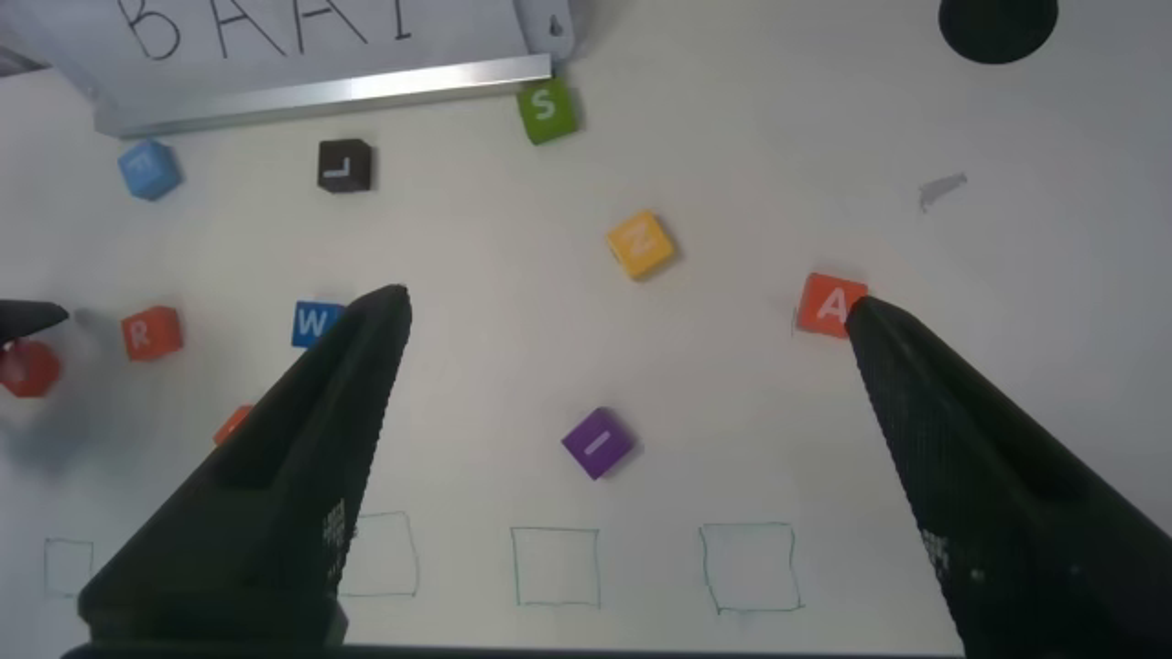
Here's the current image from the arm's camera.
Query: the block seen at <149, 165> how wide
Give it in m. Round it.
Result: 0.04m.
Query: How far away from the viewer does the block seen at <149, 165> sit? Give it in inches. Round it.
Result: 16in.
